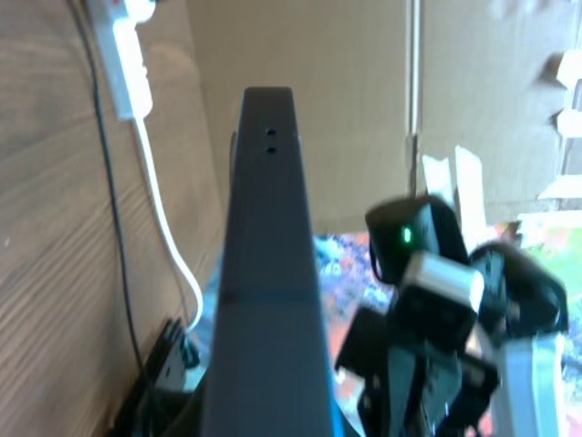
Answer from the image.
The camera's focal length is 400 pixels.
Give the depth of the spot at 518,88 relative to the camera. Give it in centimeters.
about 80.6 centimeters
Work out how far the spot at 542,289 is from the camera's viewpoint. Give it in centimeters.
about 32.1 centimeters
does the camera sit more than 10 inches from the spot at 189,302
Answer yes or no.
yes
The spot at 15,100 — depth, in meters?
about 0.291 meters
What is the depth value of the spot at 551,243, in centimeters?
about 93.7 centimeters
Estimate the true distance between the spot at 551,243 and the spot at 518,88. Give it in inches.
about 14.7 inches
